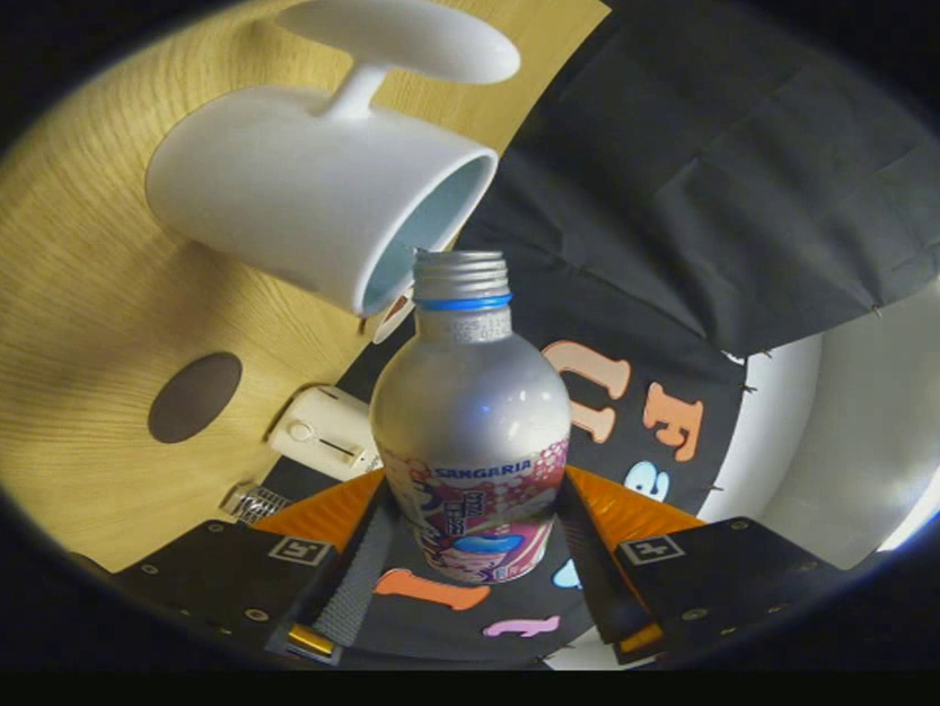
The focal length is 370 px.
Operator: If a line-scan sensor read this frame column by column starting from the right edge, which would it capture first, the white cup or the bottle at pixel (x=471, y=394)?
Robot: the bottle
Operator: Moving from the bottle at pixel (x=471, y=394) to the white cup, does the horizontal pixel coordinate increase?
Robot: no
